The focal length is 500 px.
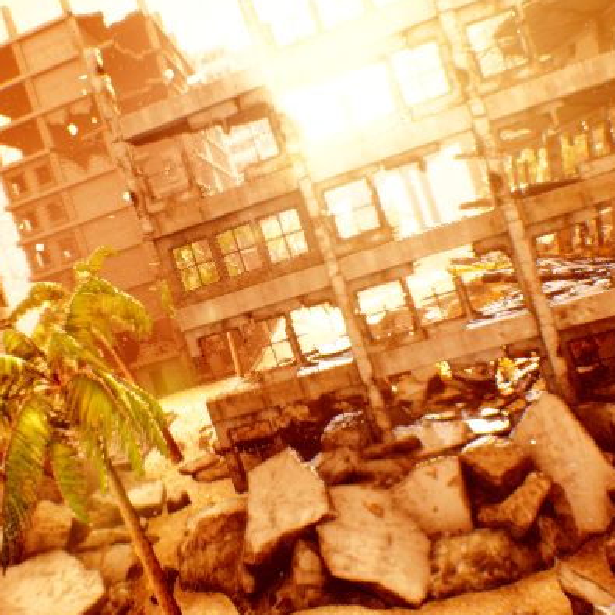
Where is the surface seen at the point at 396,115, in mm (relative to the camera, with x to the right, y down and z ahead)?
(2424, -5486, 14236)

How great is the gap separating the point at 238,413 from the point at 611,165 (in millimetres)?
12424

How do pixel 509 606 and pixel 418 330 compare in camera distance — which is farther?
pixel 418 330

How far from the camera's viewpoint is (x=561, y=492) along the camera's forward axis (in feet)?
41.5

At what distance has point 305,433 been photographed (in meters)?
18.3

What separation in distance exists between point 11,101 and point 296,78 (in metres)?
36.0

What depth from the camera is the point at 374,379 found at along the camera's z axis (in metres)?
15.3

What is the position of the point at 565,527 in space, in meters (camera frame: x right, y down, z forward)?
(5.45, 4.68, 12.17)

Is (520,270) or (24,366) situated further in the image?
(520,270)

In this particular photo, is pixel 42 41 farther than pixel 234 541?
Yes

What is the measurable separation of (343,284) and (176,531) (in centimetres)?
994

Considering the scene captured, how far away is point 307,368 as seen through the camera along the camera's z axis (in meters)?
16.3

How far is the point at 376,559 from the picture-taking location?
39.5 feet

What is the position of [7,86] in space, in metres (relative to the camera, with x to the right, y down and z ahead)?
(-24.27, -17.91, 35.92)

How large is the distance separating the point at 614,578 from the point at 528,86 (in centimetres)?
1150

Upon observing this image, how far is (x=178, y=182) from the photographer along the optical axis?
1445 inches

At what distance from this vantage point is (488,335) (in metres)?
15.0

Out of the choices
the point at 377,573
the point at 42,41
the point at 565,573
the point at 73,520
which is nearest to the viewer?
the point at 565,573

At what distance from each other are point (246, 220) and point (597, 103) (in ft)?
42.8

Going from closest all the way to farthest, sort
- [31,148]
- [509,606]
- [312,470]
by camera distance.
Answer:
[509,606]
[312,470]
[31,148]

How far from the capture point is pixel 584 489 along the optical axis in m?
12.5

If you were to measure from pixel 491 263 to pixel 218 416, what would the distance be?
631 inches

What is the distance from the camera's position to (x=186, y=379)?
39.2 meters
